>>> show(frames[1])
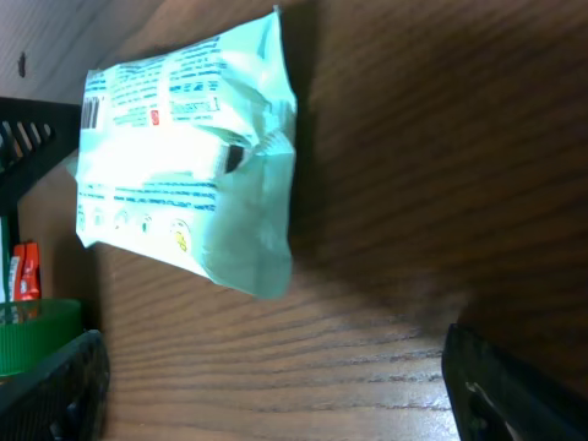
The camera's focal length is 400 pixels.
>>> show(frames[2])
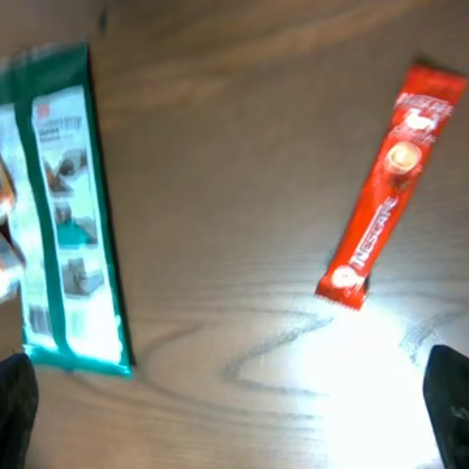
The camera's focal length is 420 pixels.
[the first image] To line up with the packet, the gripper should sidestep left.
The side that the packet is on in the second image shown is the right.
